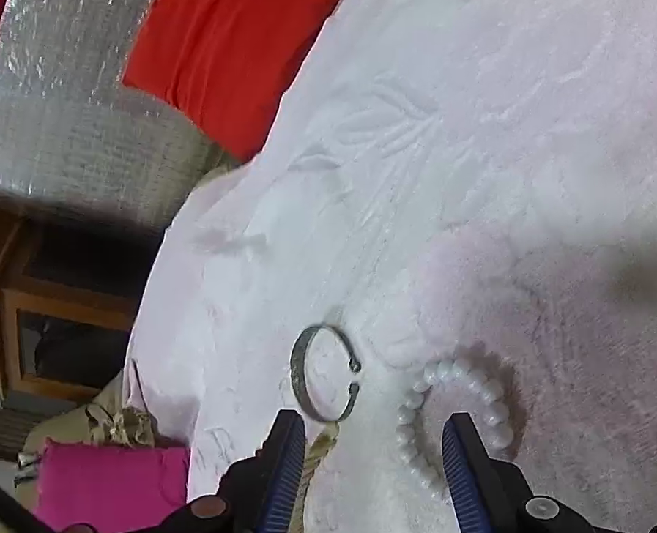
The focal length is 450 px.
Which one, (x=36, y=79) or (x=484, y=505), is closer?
(x=484, y=505)

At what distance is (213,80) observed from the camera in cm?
70.3

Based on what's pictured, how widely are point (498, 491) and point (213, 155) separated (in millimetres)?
1036

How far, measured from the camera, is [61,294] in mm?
911

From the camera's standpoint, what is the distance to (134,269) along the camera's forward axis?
106.3cm

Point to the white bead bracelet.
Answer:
[453,404]

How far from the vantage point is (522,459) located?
14.6 cm

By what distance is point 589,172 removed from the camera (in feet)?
0.489

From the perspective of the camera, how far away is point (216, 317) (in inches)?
22.74

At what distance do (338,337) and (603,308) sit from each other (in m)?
0.165

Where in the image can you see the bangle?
(324, 370)

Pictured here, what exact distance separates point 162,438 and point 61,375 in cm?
53.8

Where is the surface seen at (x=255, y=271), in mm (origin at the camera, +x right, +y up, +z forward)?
(-75, -5, 462)

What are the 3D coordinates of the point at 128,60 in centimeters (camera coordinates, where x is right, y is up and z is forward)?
(-40.9, 42.1, 78.1)

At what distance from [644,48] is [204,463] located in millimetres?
556

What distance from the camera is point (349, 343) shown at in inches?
10.34

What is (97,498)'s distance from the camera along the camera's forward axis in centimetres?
60.0

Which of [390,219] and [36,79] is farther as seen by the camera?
[36,79]

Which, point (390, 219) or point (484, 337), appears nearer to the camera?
point (484, 337)
